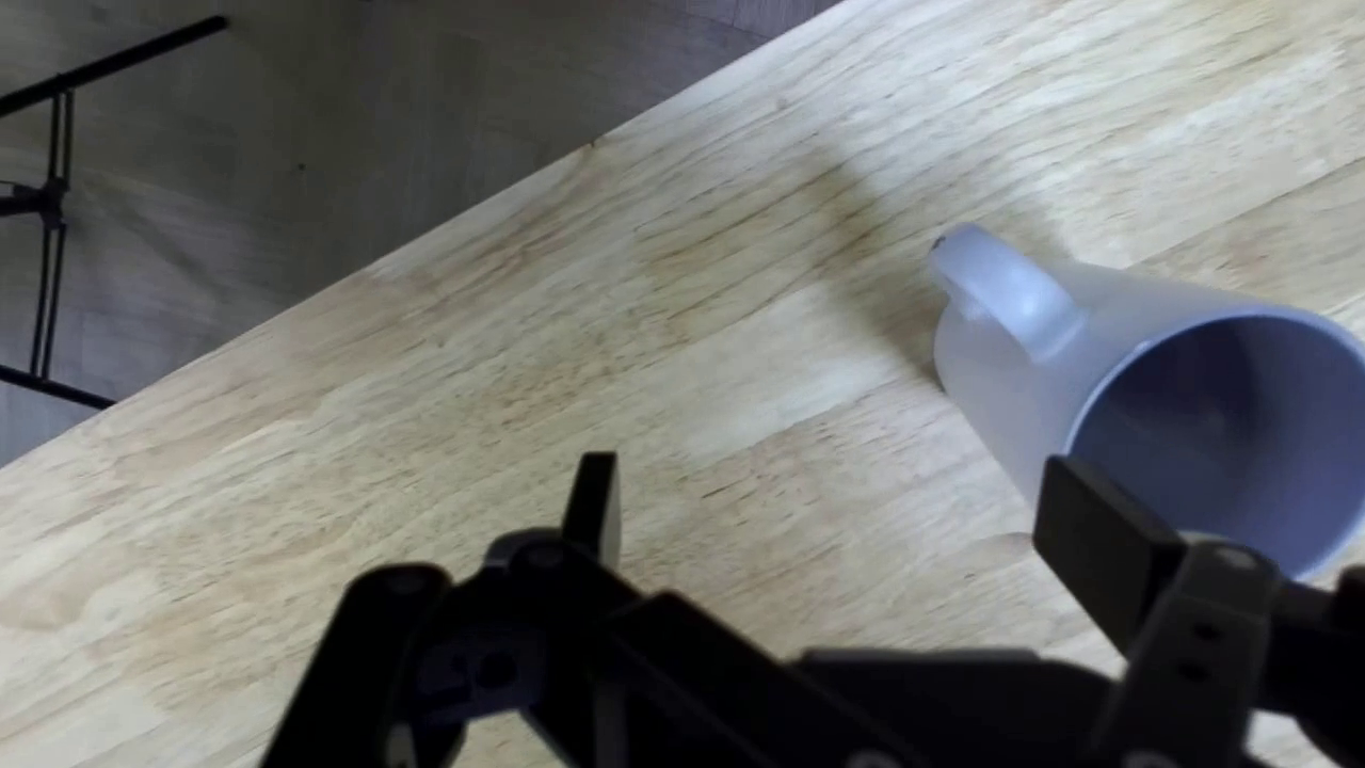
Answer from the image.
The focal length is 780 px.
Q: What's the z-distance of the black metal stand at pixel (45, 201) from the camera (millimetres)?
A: 925mm
